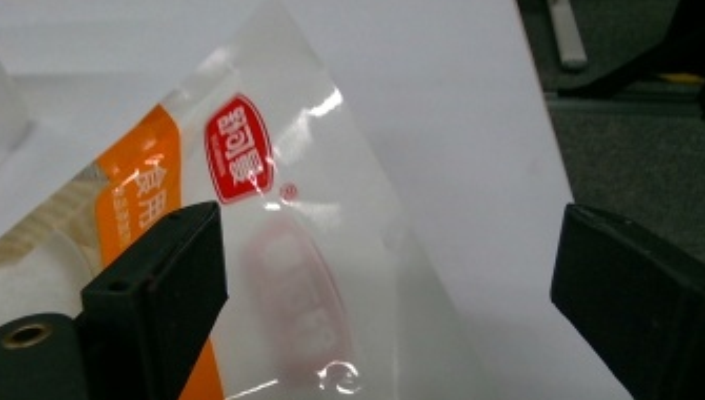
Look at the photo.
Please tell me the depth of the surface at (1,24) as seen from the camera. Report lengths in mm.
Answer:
392
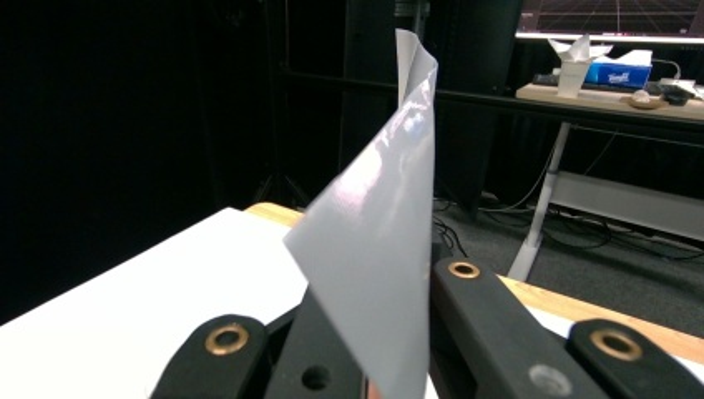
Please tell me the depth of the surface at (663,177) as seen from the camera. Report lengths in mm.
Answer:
1415
